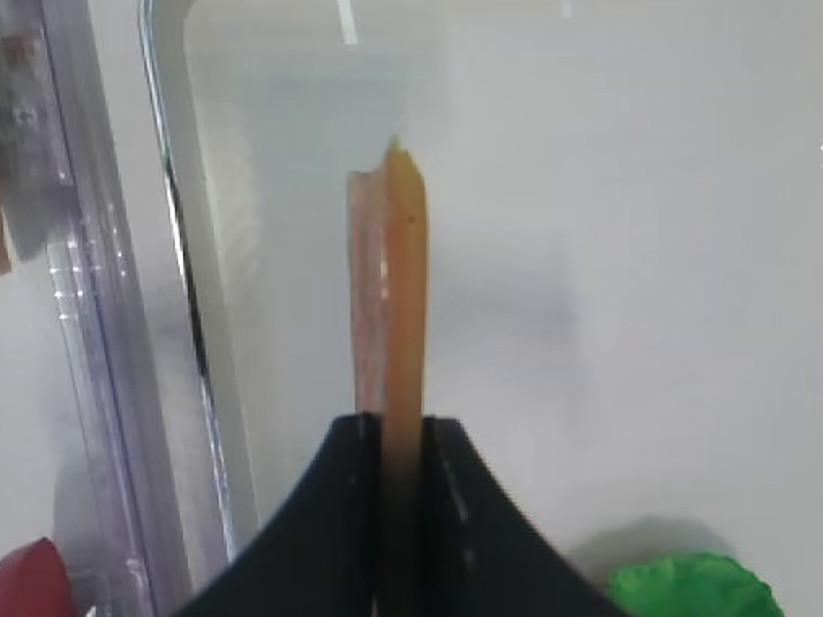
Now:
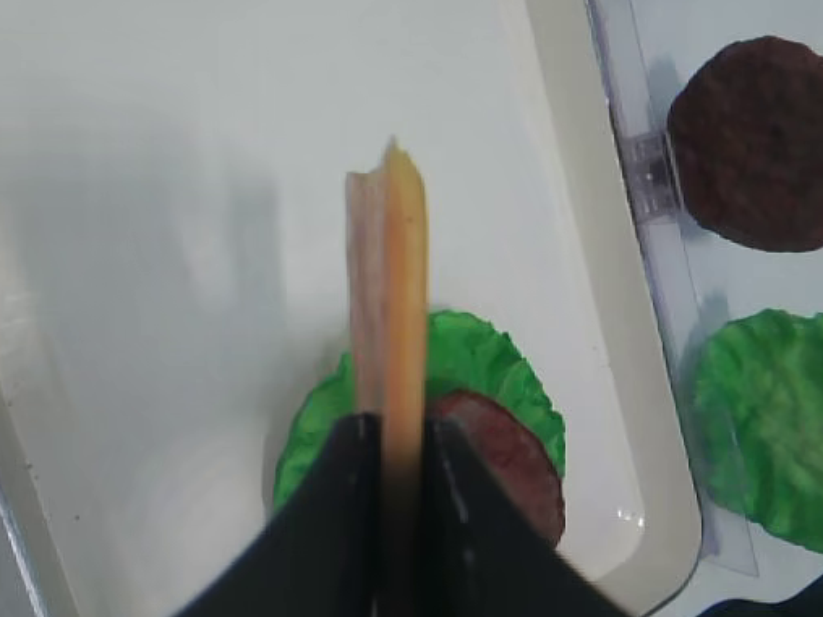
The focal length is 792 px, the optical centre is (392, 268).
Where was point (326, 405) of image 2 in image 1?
out of view
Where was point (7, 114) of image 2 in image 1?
[305, 303]
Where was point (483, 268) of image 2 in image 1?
[749, 487]
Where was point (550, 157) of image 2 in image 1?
out of view
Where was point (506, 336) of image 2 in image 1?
[766, 587]
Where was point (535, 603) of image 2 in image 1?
on the gripper
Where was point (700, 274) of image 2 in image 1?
out of view
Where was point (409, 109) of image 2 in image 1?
[701, 312]
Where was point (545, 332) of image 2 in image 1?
[803, 560]
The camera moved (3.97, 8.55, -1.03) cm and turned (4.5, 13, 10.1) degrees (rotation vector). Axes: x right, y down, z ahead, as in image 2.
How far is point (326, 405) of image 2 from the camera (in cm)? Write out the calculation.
Same point in image 1: out of view, so can't triangulate
Depth by eye ≈ 26.3 cm
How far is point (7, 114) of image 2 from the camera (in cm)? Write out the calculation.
Same point in image 1: (305, 303)
Lens distortion: small
Corrected for the turn = (305, 303) rotated by (-4.5, -13, -10.1) degrees = (128, 401)
Parallax in y = 401 − 114 = 287 px
Pixels from centre = 401 − 268 = 133 px
Depth = (focal length × move down − pixels from centre × move ahead) / parallax = (792 × 8.55 − 133 × (-1.03)) / 287 = (6771.6 − (-136.99)) / 287 = 6908.59 / 287 = 24.1 cm
